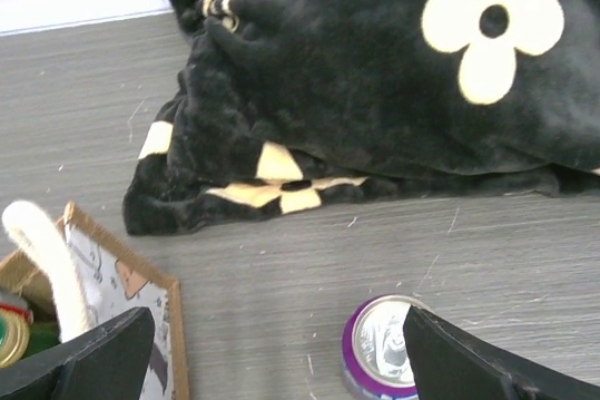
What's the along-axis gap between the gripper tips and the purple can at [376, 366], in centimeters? Around 3.6 cm
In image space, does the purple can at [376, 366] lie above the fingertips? No
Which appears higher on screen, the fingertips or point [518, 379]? The fingertips
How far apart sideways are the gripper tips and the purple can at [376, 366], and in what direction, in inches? Right by 2.2 in
